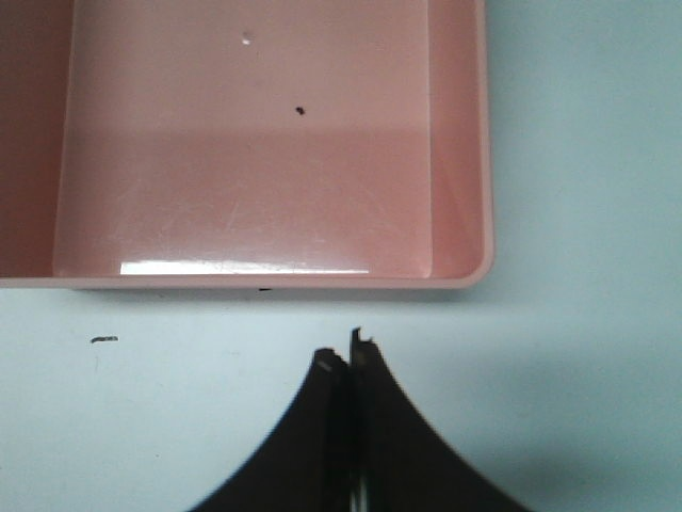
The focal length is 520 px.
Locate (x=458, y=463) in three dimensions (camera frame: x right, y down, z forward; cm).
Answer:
(1.6, 3.0, 7.1)

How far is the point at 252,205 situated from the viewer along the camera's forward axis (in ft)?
1.00

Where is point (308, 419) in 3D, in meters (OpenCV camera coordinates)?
(-0.005, 0.028, 0.083)

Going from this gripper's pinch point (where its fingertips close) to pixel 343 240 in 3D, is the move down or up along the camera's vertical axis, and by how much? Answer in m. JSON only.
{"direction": "up", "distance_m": 0.034}

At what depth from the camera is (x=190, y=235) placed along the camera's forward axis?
0.999 feet

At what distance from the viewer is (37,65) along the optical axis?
0.29m

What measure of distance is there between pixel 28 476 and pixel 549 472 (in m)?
0.28

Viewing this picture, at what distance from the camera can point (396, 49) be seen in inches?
12.49

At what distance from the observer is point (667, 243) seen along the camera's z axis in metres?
0.30

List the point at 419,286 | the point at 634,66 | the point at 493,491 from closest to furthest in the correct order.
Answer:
1. the point at 493,491
2. the point at 419,286
3. the point at 634,66

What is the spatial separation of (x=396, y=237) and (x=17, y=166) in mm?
206

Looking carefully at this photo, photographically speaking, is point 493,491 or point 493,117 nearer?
point 493,491

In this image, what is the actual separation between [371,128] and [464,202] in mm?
102

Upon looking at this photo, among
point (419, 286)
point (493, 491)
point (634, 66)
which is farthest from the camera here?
point (634, 66)

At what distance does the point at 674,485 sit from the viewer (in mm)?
278

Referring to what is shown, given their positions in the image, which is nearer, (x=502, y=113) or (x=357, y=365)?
(x=357, y=365)

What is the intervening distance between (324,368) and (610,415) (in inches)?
9.68

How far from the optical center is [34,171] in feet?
0.95

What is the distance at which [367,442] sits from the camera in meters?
0.08

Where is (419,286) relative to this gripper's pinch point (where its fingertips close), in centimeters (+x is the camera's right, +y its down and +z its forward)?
(2.8, -1.6, 8.0)

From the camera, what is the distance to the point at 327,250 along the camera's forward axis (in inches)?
11.83

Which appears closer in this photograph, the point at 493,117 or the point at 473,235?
the point at 473,235

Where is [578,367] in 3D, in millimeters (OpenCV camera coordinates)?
(131, 68, 289)

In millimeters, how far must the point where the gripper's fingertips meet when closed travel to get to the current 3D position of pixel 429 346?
185

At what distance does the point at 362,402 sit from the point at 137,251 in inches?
9.74

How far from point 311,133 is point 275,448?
0.25m

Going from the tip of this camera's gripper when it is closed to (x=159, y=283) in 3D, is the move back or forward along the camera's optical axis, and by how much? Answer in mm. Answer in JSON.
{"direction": "forward", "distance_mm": 96}
